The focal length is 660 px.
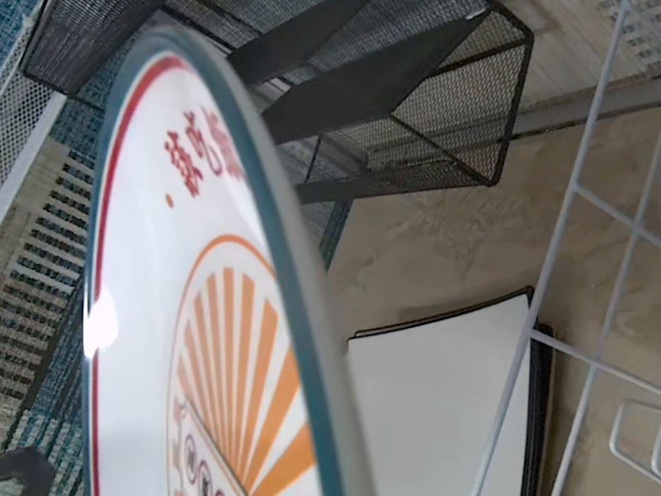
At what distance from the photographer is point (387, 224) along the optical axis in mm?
741

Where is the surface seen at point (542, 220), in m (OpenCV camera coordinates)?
(0.177, -0.021, 0.537)

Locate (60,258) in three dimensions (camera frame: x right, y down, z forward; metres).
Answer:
(-0.284, 0.012, 0.736)

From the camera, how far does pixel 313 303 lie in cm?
7.9

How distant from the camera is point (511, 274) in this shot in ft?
1.775

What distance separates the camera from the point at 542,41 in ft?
1.795

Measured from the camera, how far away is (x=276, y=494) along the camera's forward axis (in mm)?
139

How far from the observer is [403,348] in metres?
0.548

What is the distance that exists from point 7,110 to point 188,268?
23.60 inches

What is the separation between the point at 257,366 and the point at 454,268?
18.96 inches

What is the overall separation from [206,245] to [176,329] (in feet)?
0.120

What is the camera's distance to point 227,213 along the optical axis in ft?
0.480

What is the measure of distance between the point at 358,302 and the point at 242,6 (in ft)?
1.022

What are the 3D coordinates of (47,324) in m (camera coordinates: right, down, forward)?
(-0.294, 0.077, 0.728)

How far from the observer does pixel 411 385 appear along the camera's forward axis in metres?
0.526

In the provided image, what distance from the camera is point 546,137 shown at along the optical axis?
1.899 feet
